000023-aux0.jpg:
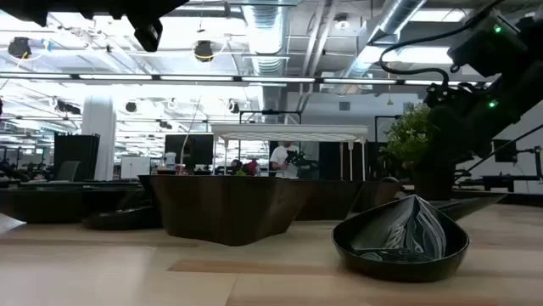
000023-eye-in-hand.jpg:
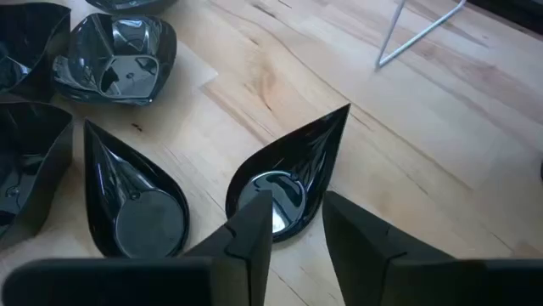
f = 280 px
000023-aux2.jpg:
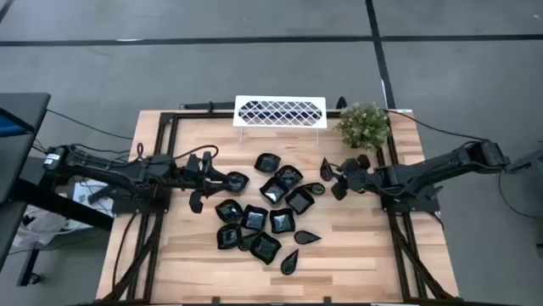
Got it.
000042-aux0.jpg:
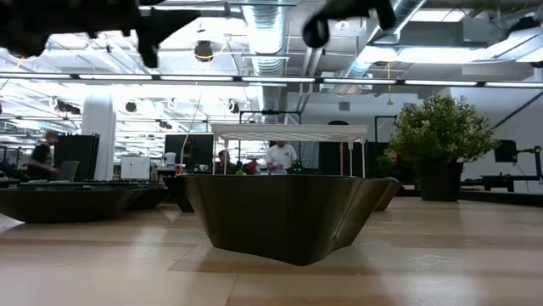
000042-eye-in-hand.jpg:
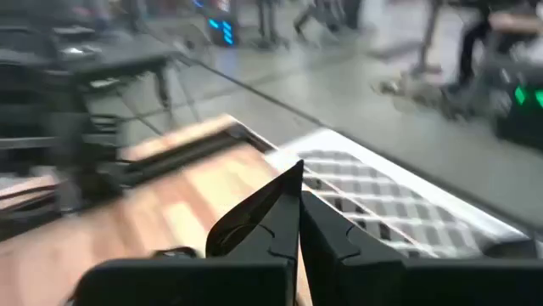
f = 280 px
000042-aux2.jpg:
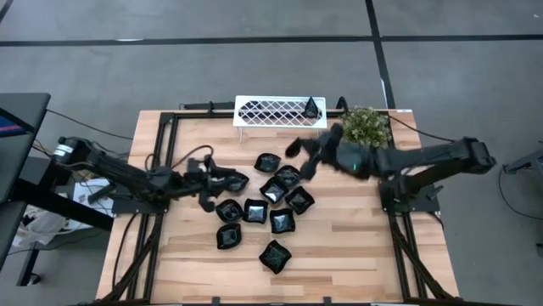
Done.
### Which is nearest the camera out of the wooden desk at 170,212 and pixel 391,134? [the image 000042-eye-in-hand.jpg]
That's the wooden desk at 170,212.

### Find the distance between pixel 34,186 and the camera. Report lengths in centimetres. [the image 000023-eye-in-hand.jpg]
Looks like 14.2 cm.

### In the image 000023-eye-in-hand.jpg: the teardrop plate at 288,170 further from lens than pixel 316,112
no

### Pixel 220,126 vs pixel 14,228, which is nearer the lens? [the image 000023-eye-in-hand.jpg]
It looks like pixel 14,228 is nearer.

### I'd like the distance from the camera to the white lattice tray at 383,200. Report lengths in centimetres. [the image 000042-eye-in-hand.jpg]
About 34.8 cm.

